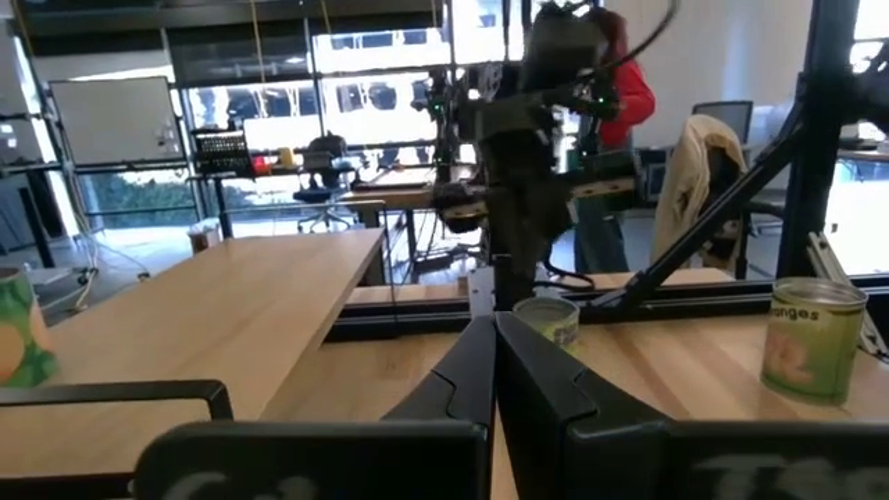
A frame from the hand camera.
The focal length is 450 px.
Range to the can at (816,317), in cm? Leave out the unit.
38.2
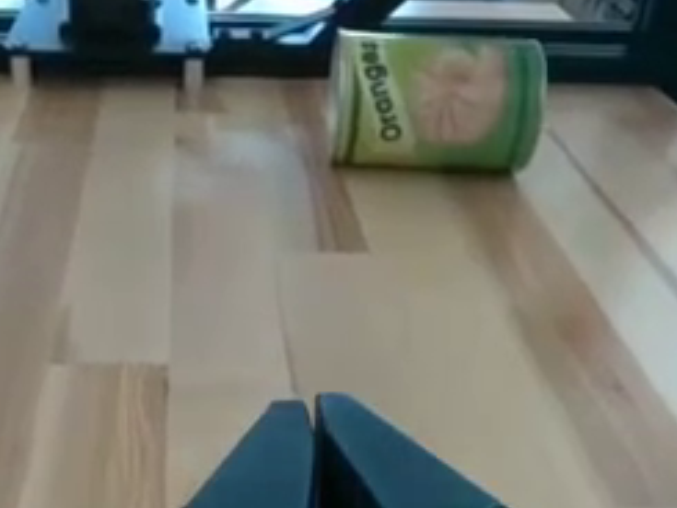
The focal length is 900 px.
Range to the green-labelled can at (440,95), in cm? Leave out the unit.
44.5
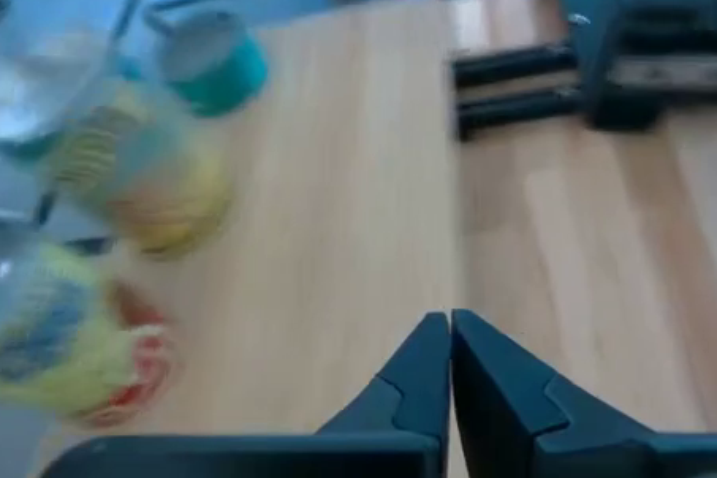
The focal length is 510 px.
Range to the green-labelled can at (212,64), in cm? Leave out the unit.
28.6
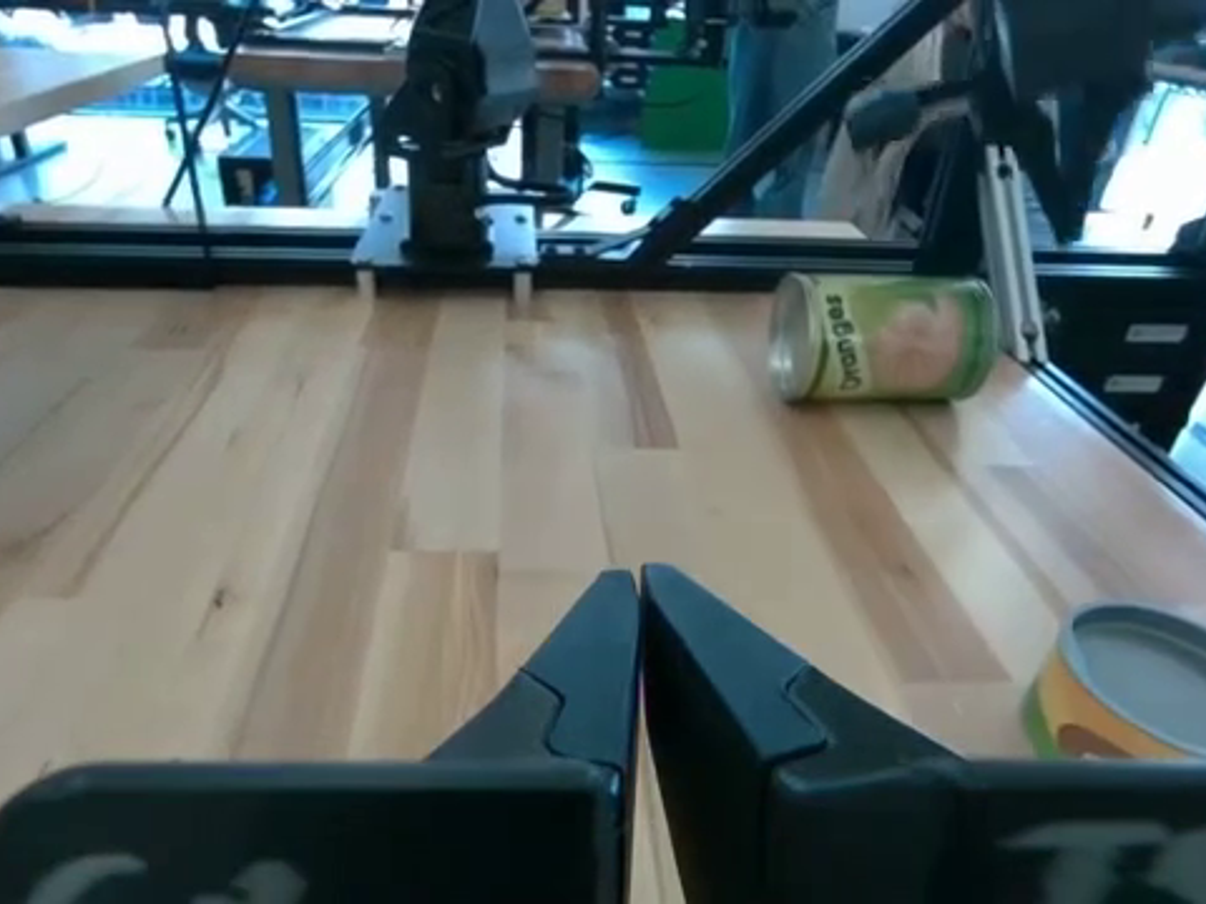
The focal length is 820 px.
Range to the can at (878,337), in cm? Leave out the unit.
41.0
